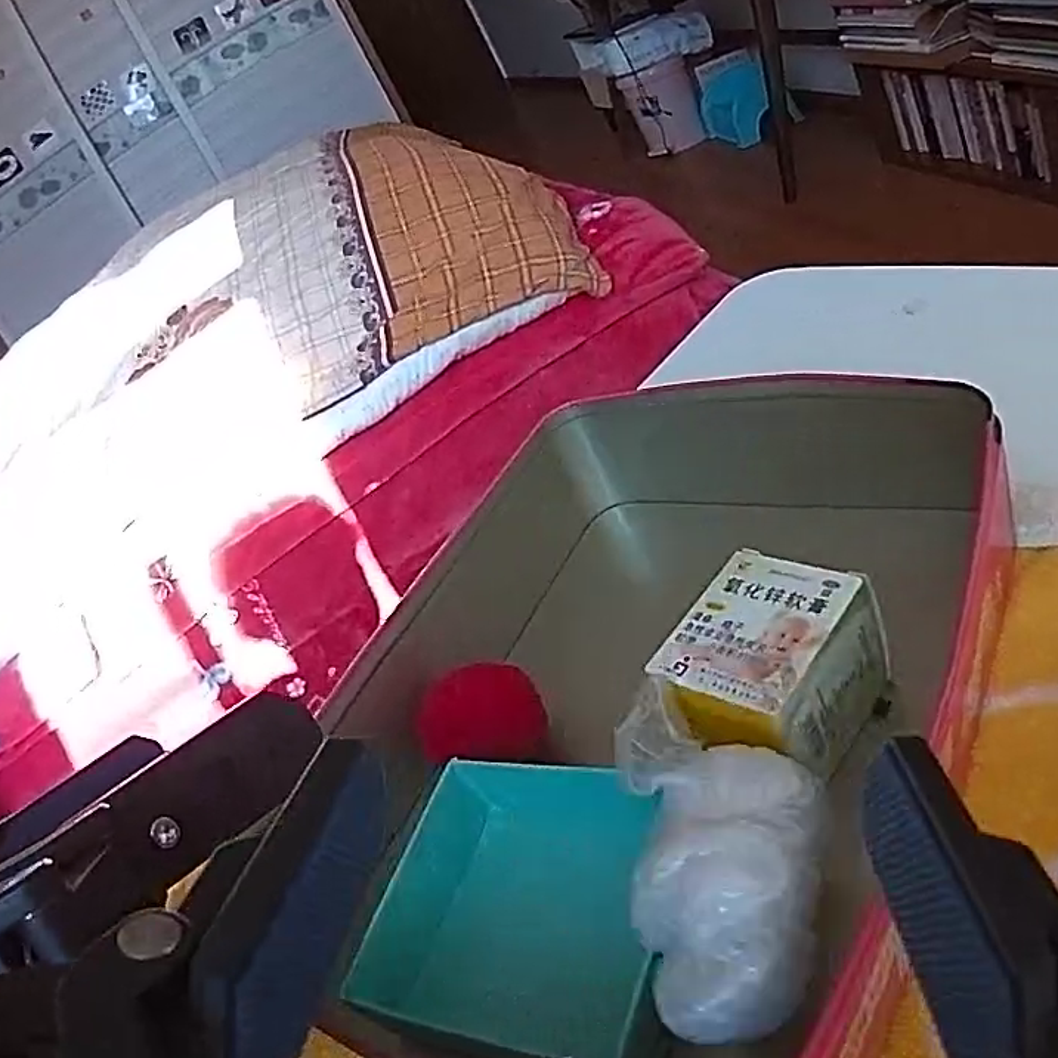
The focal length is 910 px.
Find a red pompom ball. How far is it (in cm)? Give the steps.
Location: (488, 712)
Edges: (416, 715), (545, 711)
Size in pixels = √((545 - 416)² + (715 - 711)²) = 129 px
Physical size ≈ 4.2 cm
Distance from the camera = focal length × physical size / size in pixels = 910 × 4.2 / 129 = 29.6 cm
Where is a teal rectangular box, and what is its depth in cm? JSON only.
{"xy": [495, 940], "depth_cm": 24.3}
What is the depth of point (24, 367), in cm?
146.2
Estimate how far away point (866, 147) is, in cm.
244.3
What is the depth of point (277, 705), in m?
0.15
